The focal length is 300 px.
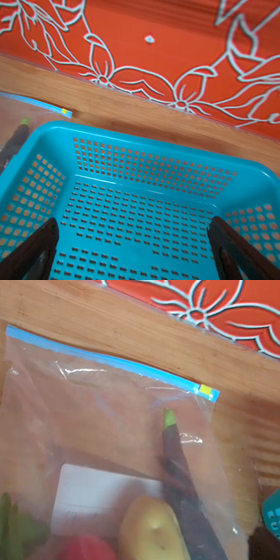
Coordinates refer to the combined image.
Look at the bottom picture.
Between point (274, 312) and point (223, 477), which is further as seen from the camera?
point (274, 312)

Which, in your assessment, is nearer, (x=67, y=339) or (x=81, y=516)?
(x=81, y=516)

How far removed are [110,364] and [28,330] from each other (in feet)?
0.340

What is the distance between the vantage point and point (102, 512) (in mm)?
274

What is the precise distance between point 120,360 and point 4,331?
139 mm

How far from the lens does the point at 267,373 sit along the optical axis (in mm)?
514

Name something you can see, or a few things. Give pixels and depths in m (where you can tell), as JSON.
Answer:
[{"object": "leaf", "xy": [11, 547]}, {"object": "zipper", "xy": [105, 359], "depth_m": 0.344}]

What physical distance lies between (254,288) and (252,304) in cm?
2.9

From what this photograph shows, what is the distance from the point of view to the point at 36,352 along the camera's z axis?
0.320 m

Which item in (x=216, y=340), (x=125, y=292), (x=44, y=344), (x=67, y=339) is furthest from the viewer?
(x=216, y=340)

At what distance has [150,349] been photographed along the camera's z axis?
40.8cm

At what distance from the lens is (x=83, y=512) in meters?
0.267

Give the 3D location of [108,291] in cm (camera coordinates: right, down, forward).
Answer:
(-4.7, -17.8, 41.9)

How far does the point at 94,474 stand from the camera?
0.907 ft

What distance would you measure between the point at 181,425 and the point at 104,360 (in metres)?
0.120

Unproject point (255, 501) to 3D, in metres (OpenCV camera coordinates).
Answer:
(0.131, 0.085, 0.389)

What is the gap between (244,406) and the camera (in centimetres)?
45.1

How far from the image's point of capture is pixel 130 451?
1.090 feet
